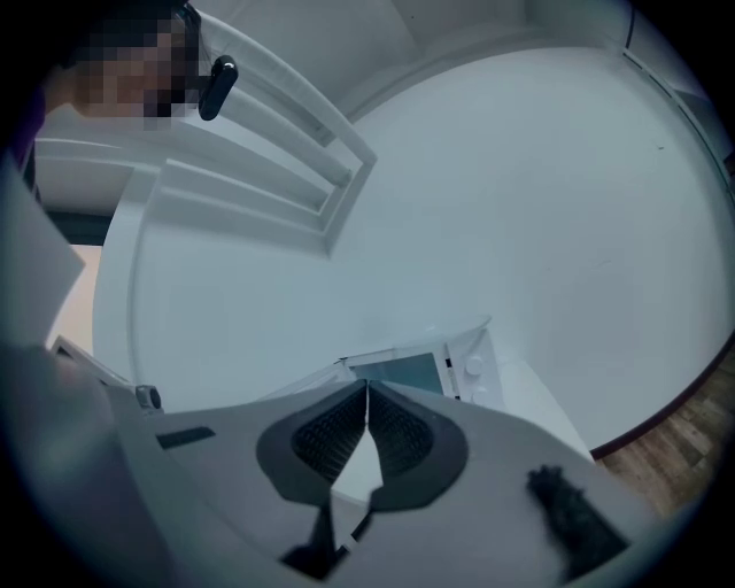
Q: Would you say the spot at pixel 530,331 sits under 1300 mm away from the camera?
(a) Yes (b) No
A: (a) Yes
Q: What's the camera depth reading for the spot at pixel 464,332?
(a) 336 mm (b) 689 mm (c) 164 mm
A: (a) 336 mm
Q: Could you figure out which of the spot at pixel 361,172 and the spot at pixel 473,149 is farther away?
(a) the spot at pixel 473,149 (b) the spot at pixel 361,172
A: (b) the spot at pixel 361,172
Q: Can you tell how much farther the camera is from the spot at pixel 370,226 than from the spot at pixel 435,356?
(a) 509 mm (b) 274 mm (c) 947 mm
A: (a) 509 mm
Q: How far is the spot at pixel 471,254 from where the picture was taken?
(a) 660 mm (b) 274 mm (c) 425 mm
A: (a) 660 mm
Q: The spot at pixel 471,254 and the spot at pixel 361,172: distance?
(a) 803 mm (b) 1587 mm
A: (a) 803 mm
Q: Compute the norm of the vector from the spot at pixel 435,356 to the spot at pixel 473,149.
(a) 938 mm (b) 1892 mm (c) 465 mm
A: (a) 938 mm
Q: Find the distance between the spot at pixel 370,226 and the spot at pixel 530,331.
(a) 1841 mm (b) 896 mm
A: (b) 896 mm
